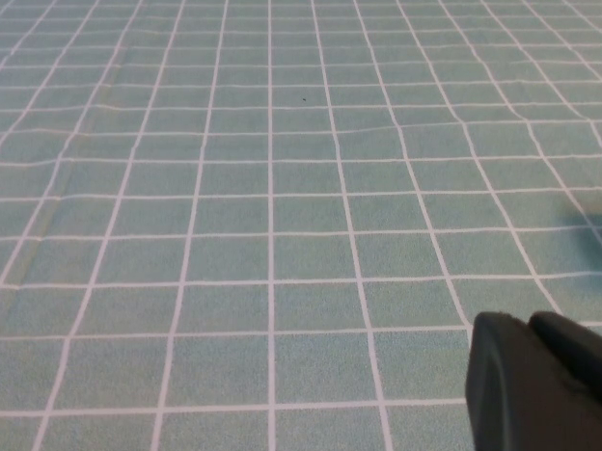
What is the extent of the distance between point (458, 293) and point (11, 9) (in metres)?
0.574

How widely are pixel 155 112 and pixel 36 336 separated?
0.726 ft

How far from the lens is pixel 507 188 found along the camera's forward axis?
0.371 m

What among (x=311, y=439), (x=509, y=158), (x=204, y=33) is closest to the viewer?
(x=311, y=439)

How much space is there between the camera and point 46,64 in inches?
20.37

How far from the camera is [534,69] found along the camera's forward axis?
1.651ft

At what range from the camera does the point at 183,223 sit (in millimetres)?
345

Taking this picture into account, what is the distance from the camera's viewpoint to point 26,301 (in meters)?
0.297

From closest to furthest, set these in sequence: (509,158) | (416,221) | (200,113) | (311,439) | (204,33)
1. (311,439)
2. (416,221)
3. (509,158)
4. (200,113)
5. (204,33)

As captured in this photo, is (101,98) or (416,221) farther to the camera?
(101,98)

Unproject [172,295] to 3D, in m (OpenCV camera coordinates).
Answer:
(-0.066, 0.036, 0.299)

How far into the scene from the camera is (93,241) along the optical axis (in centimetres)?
33.2

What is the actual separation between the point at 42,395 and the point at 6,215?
0.142m

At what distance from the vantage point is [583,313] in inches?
11.38

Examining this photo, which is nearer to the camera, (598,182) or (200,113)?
(598,182)

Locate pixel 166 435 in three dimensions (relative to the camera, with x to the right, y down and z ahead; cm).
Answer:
(-5.5, 8.6, 23.9)

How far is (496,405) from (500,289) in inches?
8.61

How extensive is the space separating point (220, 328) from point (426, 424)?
105 mm

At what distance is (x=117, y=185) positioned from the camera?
0.375 metres

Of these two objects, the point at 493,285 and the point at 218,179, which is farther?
the point at 218,179

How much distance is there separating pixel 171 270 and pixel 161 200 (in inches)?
2.54

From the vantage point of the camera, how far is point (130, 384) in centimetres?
25.8

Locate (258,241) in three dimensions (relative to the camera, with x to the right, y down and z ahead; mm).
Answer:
(-25, 9, 332)
